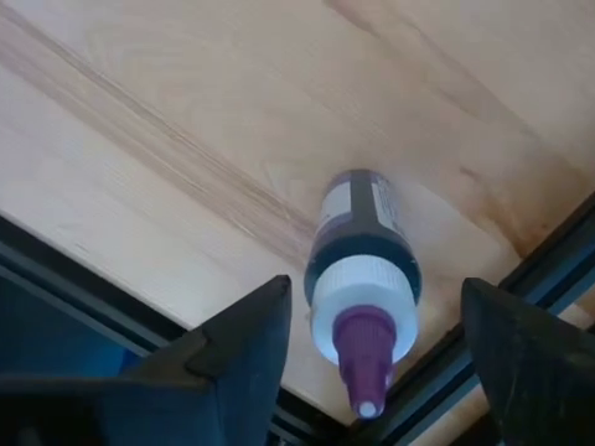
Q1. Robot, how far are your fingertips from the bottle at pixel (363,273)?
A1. 21 mm

